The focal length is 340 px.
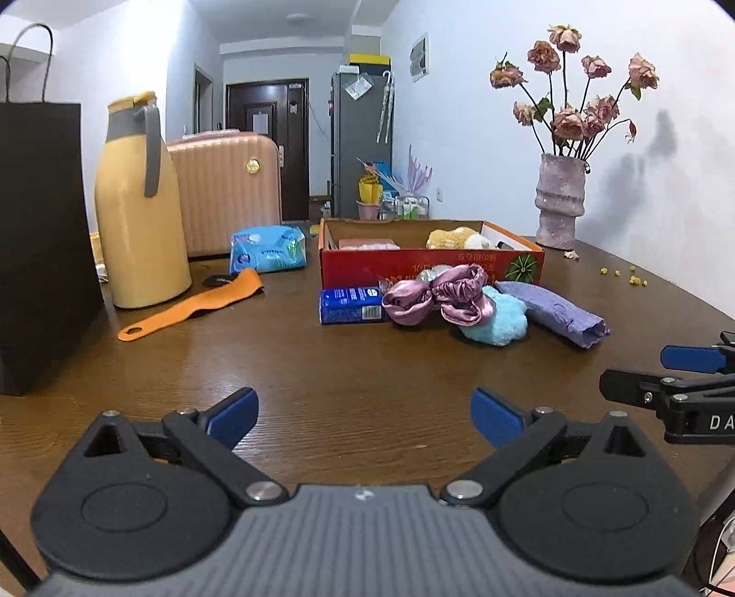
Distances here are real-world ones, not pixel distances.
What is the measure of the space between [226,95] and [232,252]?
4.74 m

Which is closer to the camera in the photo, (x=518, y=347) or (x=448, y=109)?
(x=518, y=347)

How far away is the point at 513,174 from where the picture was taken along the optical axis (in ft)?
4.18

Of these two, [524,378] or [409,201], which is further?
[409,201]

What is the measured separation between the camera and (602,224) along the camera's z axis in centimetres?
82.4

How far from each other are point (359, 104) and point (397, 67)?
50.7cm

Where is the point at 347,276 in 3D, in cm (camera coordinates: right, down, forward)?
(-2.5, -4.0, 44.0)

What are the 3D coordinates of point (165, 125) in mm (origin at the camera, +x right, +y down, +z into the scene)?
(-1628, -1474, 2143)

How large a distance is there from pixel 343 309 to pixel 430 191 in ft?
6.64

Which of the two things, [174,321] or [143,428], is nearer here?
[143,428]

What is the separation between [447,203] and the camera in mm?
1964

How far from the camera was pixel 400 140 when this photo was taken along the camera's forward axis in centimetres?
274.9

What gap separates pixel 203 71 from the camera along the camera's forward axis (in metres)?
2.85

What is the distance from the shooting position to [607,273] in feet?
1.99

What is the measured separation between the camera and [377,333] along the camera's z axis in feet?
1.25

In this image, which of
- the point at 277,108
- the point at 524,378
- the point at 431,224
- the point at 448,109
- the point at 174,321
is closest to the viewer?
the point at 524,378

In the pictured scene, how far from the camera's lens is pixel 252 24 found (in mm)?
2847

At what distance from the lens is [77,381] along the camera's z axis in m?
0.26

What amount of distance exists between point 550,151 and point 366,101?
233.0 cm

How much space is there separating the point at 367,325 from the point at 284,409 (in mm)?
161

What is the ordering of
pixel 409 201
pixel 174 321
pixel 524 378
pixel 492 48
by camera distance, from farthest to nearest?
pixel 409 201, pixel 492 48, pixel 174 321, pixel 524 378

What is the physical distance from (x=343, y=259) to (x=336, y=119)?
9.633 feet

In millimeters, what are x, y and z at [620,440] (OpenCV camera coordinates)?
(73, 38, 73)
